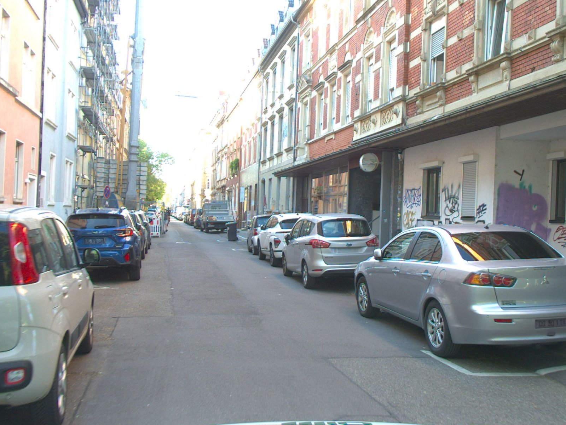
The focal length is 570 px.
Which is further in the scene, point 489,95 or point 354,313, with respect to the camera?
point 489,95

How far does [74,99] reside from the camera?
30345mm

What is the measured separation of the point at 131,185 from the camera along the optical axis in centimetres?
3517

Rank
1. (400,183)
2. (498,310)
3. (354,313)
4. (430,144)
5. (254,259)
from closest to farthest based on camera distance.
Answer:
(498,310)
(354,313)
(430,144)
(400,183)
(254,259)

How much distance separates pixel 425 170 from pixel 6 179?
1276 cm

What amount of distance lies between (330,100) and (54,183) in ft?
43.4

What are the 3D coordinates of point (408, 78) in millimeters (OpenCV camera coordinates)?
(3831, -3887, 17344)

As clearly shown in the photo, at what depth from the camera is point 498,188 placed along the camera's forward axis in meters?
12.5

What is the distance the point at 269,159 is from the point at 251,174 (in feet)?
27.6

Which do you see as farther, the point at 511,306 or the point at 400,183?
the point at 400,183

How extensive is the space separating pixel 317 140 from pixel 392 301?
65.3ft

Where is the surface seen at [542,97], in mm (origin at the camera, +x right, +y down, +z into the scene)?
(4371, -1838, 9492)

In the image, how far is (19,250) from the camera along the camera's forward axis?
12.6ft

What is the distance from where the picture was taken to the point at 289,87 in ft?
111

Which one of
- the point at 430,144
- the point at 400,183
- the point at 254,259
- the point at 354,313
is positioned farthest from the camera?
the point at 254,259

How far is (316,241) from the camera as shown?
12330 millimetres

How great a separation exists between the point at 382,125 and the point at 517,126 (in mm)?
7421

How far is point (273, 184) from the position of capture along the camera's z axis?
38116mm

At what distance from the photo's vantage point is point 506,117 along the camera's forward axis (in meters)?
11.5

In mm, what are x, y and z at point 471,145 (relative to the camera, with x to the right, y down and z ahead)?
(4492, -1521, 13491)

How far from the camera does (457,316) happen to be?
20.6 feet

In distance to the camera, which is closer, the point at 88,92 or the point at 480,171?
the point at 480,171

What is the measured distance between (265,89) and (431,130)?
30744mm
